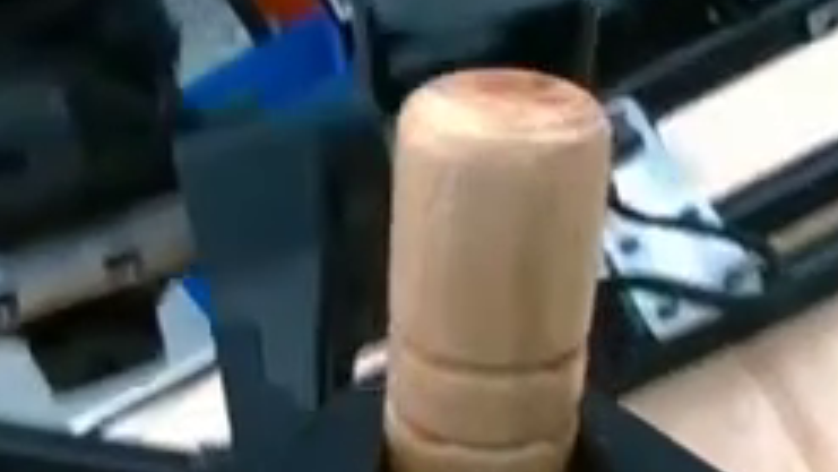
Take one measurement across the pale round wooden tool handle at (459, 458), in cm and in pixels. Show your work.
True size ≈ 1.5 cm
Opposite edges: (387, 455), (563, 463)
Apparent size = √((563 - 387)² + (463 - 455)²) = 176 px
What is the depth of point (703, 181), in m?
0.540
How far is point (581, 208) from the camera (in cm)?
8.3
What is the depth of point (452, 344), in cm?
8.5
